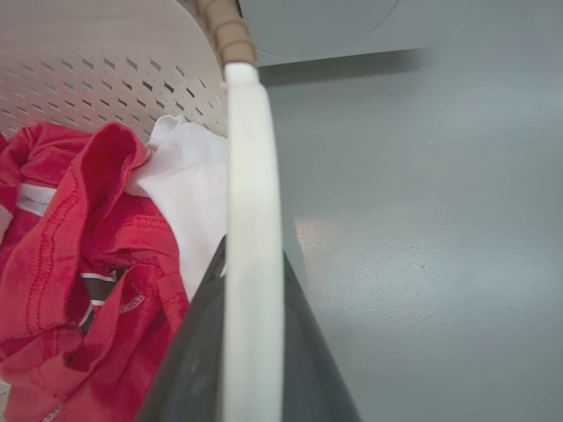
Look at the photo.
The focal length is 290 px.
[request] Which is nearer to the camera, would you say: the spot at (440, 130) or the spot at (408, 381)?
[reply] spot at (408, 381)
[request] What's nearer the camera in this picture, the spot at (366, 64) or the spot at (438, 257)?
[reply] spot at (438, 257)
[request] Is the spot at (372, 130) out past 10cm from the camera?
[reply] yes
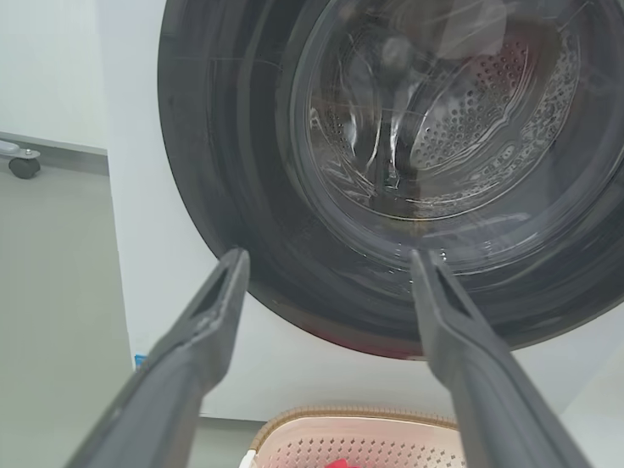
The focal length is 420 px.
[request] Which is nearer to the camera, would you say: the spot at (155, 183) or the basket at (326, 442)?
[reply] spot at (155, 183)
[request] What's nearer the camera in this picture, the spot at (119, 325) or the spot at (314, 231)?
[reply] spot at (314, 231)
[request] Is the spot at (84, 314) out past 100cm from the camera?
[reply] no
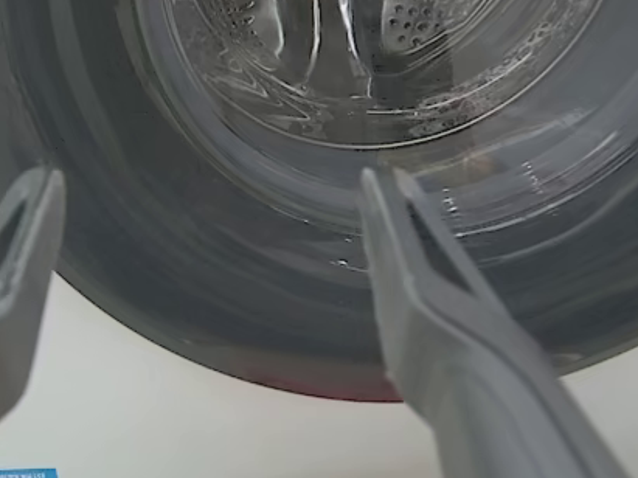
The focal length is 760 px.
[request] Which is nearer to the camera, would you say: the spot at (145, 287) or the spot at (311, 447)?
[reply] spot at (145, 287)
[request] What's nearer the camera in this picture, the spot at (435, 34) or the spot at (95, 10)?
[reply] spot at (95, 10)
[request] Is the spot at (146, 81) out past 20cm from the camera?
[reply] yes
